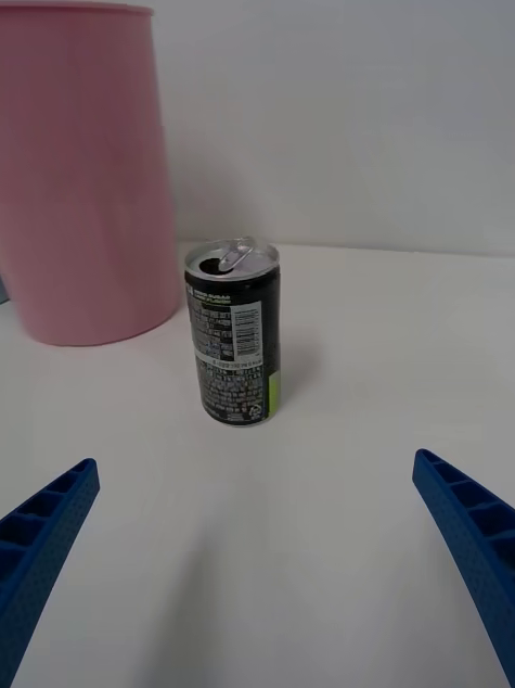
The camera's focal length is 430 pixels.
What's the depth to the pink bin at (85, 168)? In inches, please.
10.9
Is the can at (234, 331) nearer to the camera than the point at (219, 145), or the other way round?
can at (234, 331)
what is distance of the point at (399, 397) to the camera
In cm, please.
28.4
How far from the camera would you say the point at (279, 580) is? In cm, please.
18.7
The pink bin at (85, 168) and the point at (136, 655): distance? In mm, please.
271
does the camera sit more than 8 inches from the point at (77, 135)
Yes.
